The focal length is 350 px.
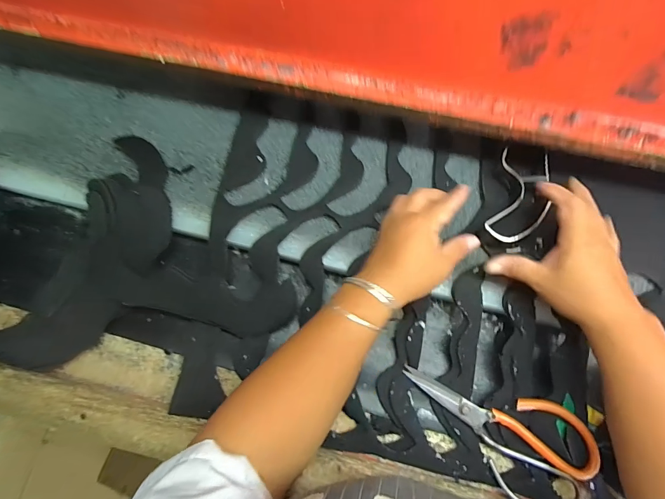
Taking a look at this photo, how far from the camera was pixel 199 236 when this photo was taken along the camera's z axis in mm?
430

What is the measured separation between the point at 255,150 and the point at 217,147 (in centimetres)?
5.0

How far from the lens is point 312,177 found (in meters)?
0.445

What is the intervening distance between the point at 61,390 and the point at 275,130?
1.263ft

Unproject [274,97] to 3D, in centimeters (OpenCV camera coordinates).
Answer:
(-7.4, -19.5, 45.0)

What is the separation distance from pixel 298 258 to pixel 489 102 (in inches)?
10.44

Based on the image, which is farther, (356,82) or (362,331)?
(356,82)

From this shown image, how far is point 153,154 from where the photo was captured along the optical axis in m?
0.458

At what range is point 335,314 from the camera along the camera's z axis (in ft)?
1.086

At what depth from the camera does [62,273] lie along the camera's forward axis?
43.7cm

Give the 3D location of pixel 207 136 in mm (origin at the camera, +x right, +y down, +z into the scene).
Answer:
(-163, -148, 462)

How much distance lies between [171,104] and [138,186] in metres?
0.127

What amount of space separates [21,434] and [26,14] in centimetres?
135.2

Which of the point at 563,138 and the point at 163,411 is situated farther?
the point at 163,411

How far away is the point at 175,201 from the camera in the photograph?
0.447 metres

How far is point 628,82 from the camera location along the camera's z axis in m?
0.301

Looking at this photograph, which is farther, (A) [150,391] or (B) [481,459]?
(A) [150,391]

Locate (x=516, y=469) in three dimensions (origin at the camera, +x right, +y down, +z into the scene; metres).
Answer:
(0.196, 0.233, 0.379)

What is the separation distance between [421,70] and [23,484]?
165.4 centimetres

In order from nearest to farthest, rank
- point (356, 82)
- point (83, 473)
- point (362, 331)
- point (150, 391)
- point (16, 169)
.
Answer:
1. point (362, 331)
2. point (356, 82)
3. point (150, 391)
4. point (16, 169)
5. point (83, 473)

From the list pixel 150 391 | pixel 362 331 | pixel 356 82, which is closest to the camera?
pixel 362 331

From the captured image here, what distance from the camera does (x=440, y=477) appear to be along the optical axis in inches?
15.09

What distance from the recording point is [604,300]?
0.310m
